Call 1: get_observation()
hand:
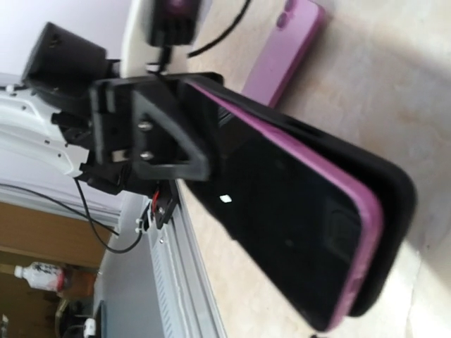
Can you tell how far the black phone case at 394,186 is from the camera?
From where the picture was taken, the black phone case at 394,186 is about 10.8 cm away.

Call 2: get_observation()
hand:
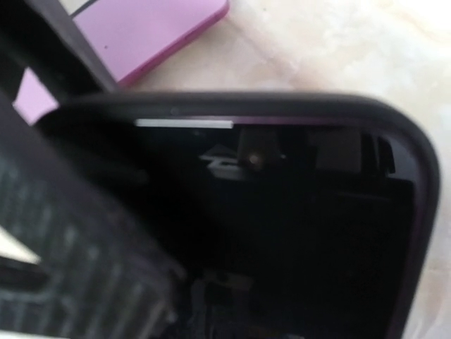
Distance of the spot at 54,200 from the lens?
Seen from the camera, the spot at 54,200 lies at a depth of 3.8 cm.

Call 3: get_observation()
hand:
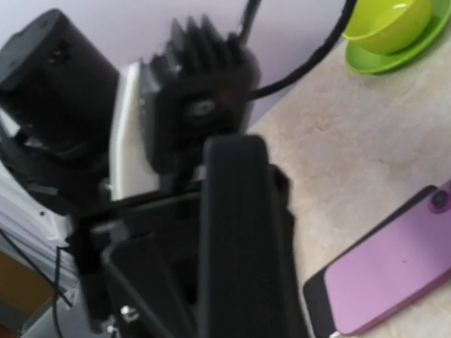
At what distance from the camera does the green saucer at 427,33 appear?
As far as I can tell, the green saucer at 427,33 is 50.7 cm from the camera.

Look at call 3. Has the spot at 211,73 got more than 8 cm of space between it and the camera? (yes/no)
yes

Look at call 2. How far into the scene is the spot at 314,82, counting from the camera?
The depth at the spot at 314,82 is 19.6 cm.

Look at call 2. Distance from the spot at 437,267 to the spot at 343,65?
From the spot at 343,65 to the spot at 437,267 it is 12.0 cm.

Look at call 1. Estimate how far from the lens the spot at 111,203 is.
Measured from the camera, the spot at 111,203 is 87.7 cm away.

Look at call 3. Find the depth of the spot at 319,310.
The spot at 319,310 sits 38.7 cm from the camera.

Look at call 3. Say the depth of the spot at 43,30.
The depth of the spot at 43,30 is 22.8 cm.

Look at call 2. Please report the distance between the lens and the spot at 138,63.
From the lens, the spot at 138,63 is about 19.5 cm away.

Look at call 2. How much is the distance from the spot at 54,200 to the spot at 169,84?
Taking depth into account, the spot at 54,200 and the spot at 169,84 are 18.0 cm apart.

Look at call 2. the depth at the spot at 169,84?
Relative to the camera, the spot at 169,84 sits at a depth of 20.9 cm.

